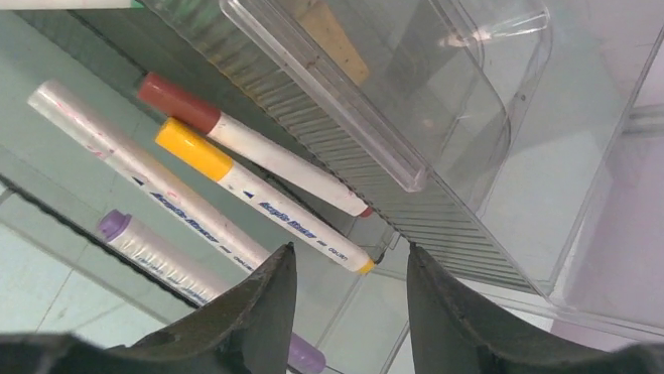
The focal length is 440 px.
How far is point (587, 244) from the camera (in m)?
0.54
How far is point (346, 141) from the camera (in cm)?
13.7
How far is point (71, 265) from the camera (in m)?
0.21
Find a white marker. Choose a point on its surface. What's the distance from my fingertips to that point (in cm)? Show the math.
Where the fingertips would meet: at (351, 254), depth ≈ 14.9 cm
White marker: at (178, 139), depth ≈ 17.4 cm
Ahead = object depth − fingertip depth = 17.4 − 14.9 = 2.5 cm
Right of the fingertips ≈ -7.0 cm
Down from the fingertips ≈ -4.3 cm
Straight-line distance = √(ahead² + right² + down²) = √(2.5² + (-7.0)² + (-4.3)²) = 8.6 cm
